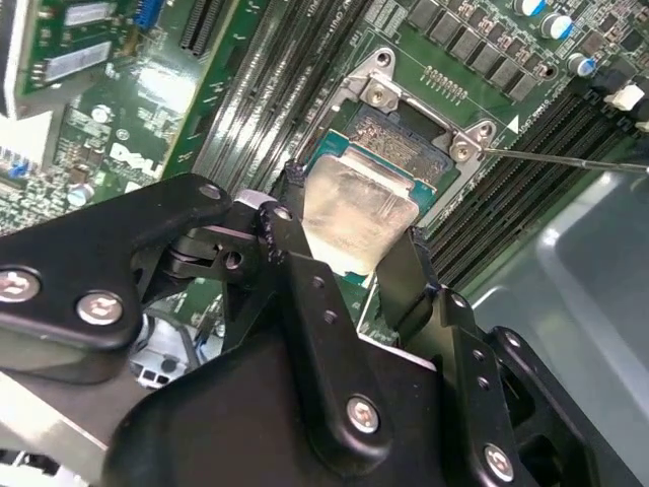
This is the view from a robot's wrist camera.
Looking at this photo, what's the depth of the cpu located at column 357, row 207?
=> approx. 144 millimeters
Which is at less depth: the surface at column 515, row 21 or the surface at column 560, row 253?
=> the surface at column 515, row 21
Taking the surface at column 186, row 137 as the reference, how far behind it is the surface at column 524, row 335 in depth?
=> approx. 37 millimeters
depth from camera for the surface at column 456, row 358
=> approx. 89 millimeters
